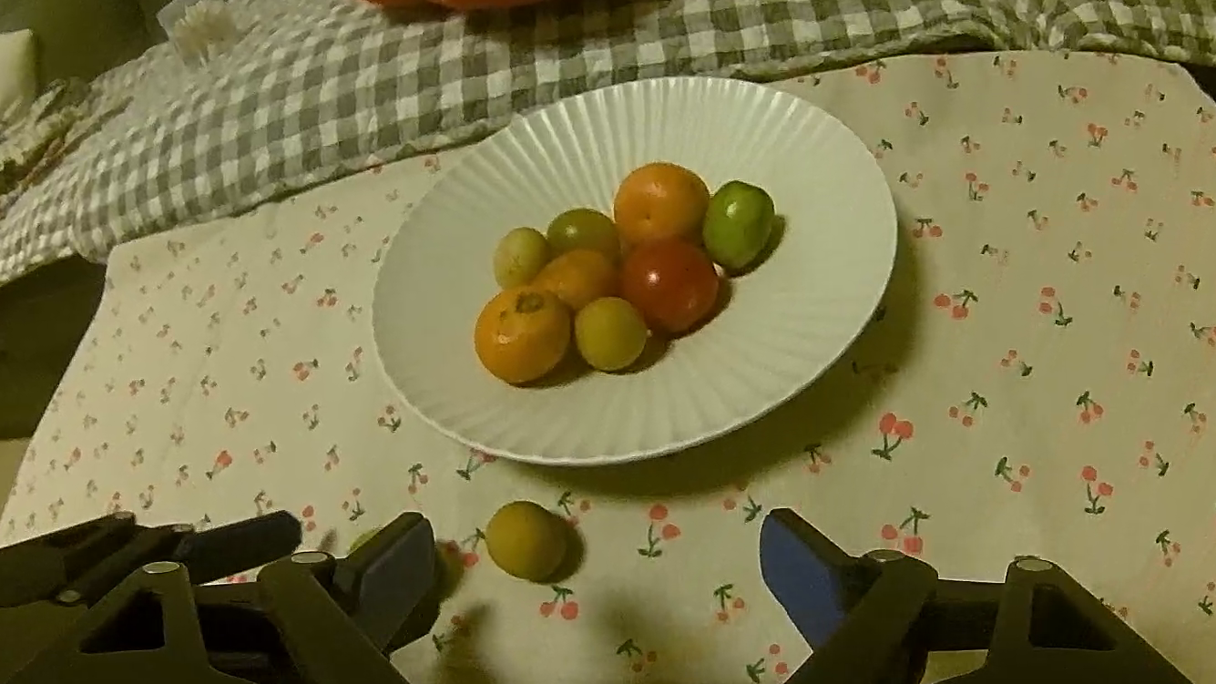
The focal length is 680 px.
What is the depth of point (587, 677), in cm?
19.8
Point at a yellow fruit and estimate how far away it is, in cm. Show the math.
Position in the image: (527, 539)
Endpoints: (489, 522), (563, 559)
Size in pixels = √((563 - 489)² + (559 - 522)²) = 83 px
Physical size ≈ 2.8 cm
Distance = focal length · physical size / size in pixels = 680 · 2.8 / 83 = 22.9 cm
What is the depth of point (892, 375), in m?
0.233
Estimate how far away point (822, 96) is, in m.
0.330
